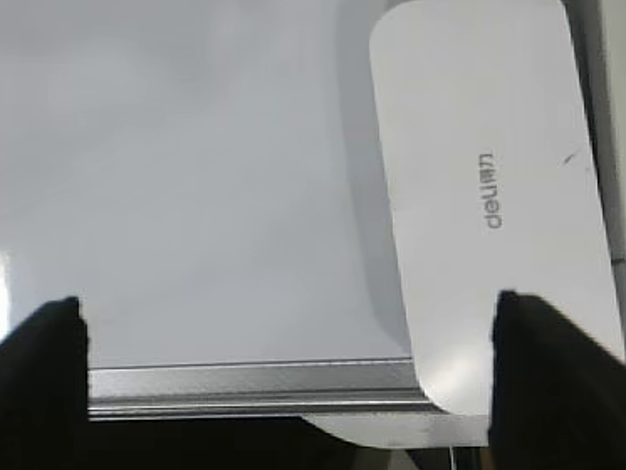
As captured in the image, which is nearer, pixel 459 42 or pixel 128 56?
pixel 459 42

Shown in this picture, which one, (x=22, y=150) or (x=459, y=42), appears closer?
(x=459, y=42)

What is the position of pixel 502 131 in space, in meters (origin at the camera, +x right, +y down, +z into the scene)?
(0.057, -0.031, 0.247)

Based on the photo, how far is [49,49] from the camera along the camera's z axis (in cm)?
30.8

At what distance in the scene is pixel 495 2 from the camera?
0.25m

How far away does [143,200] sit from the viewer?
30.3cm

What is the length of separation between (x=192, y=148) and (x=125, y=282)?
0.06 meters

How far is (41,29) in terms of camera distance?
1.012 feet

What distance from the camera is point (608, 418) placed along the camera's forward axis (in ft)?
0.29

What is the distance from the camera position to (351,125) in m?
0.29

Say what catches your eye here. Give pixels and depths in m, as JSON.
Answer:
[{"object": "white rounded eraser", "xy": [494, 214], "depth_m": 0.247}]

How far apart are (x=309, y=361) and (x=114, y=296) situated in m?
0.08

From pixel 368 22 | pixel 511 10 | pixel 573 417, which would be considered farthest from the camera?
pixel 368 22

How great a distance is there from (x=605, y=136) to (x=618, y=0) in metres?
0.05

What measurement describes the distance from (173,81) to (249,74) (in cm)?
2.9

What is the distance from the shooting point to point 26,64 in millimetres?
310

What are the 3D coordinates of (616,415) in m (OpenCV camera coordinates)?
(0.031, 0.019, 0.088)

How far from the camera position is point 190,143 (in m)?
0.30
